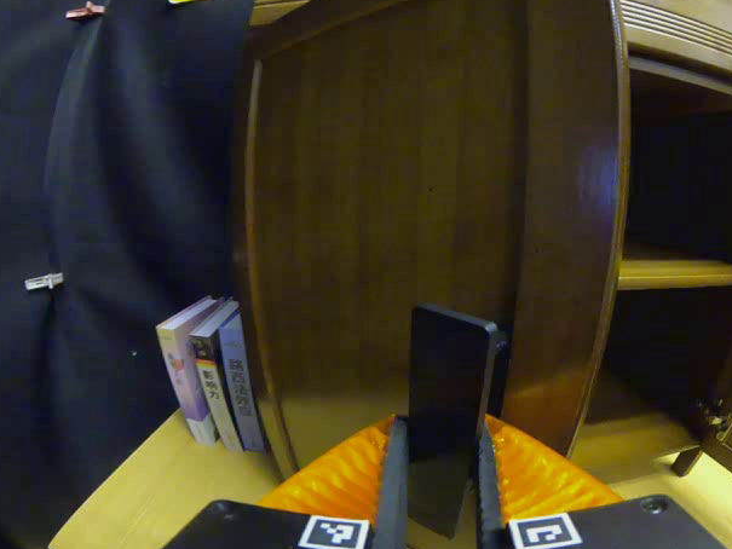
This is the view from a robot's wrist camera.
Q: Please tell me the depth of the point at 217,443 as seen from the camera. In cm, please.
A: Close to 56.6 cm.
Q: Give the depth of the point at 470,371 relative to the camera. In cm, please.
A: The depth is 10.4 cm.
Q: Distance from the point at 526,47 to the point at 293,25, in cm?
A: About 17.7 cm.
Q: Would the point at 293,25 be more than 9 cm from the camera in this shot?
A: Yes
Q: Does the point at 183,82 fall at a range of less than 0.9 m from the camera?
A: Yes
